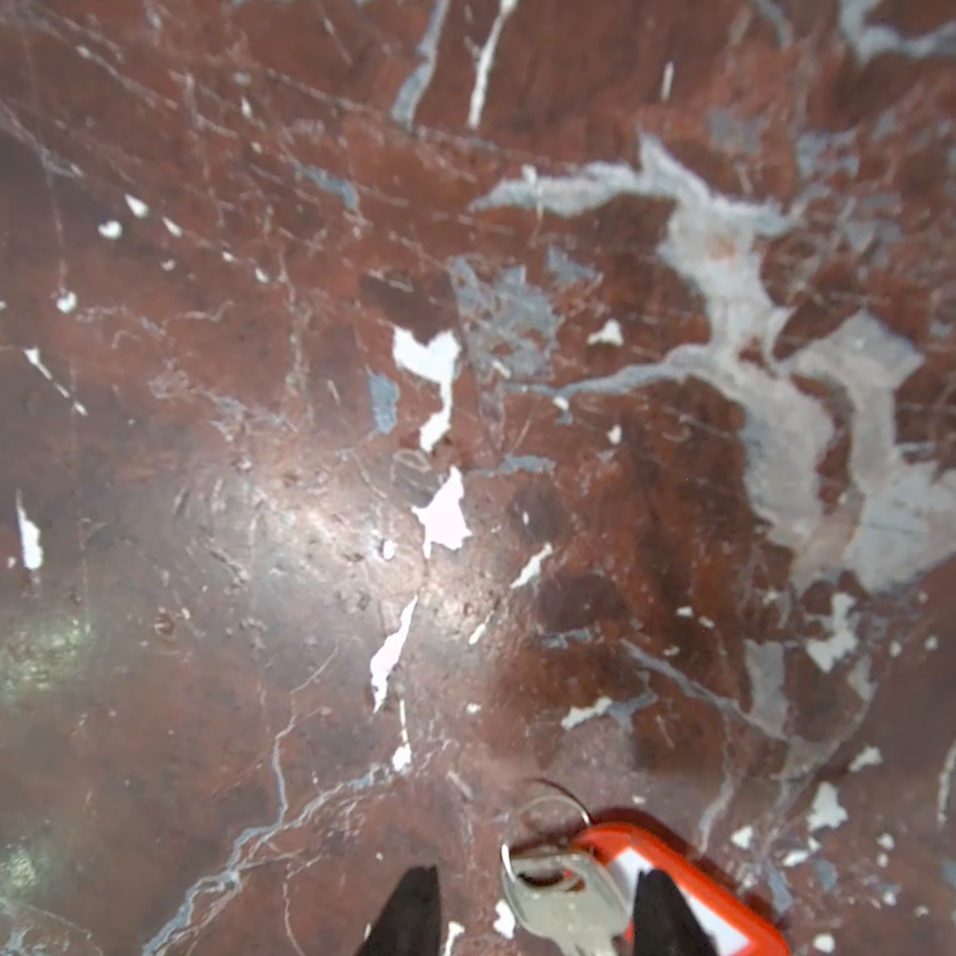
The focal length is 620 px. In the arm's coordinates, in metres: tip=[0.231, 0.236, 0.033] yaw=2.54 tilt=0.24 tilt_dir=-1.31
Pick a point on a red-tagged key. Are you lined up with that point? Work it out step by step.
Red-tagged key: pixel (749, 945)
Spot straight below the gripper: (545, 785)
Error right in the image ≈ 0.040 m
Error up in the image ≈ -0.028 m
Image right, in the arm's axes = (cos(yaw), sin(yaw)) = (cos(2.54), sin(2.54)) = (-0.824, 0.566)
Image up, in the arm's axes = (-sin(yaw), cos(yaw)) = (-0.566, -0.824)
Move = error right · image right + error up · image up = 0.040 · (-0.824, 0.566) + (-0.028) · (-0.566, -0.824) = (-0.017, 0.046) m
New position = tip + move = (0.231, 0.236) + (-0.017, 0.046) = (0.214, 0.282) m
Distance to move = √((-0.017)² + 0.046²) = 0.049 m
Lined up (within 0.02 m)? 0.049 ≥ 0.02, so no
